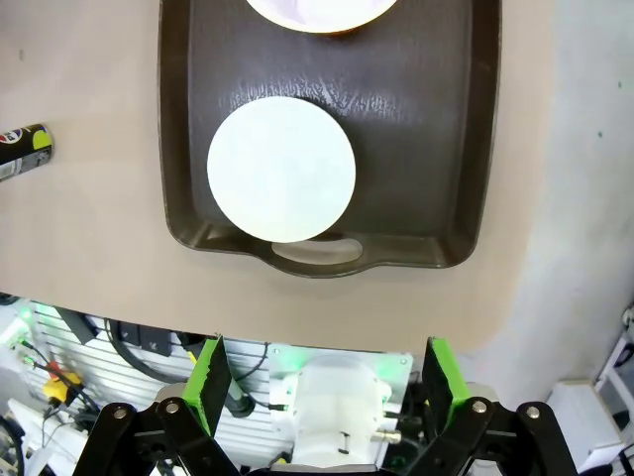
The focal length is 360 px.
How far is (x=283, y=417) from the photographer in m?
0.562

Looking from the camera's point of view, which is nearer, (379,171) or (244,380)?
(379,171)

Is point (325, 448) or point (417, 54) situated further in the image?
point (325, 448)

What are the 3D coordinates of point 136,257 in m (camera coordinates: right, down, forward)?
(-0.213, 0.013, 0.375)

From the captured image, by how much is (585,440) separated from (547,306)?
710mm

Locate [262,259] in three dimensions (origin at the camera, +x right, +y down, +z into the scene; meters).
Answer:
(-0.055, 0.012, 0.326)

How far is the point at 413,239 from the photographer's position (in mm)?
334

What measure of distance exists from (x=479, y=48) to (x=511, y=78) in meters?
0.042

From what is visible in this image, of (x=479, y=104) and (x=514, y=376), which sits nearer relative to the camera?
(x=479, y=104)

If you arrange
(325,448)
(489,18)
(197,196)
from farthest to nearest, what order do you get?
(325,448) → (197,196) → (489,18)

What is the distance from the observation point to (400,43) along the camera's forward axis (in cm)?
26.6

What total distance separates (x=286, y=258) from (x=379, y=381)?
1.167ft

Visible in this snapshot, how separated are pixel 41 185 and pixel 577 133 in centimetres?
152.7

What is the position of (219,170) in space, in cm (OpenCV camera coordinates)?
(-7.9, -5.9, 26.6)

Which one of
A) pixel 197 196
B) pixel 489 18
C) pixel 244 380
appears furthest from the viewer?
pixel 244 380

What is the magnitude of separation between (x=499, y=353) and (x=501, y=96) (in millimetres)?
1497

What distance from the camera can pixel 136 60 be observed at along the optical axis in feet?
0.944

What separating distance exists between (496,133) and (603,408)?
1.878 meters

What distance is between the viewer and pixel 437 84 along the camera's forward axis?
27.7 centimetres

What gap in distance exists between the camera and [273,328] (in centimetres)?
39.6

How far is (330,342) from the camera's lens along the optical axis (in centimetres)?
39.6

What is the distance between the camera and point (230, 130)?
0.831 feet

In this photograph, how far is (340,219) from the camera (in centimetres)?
33.3
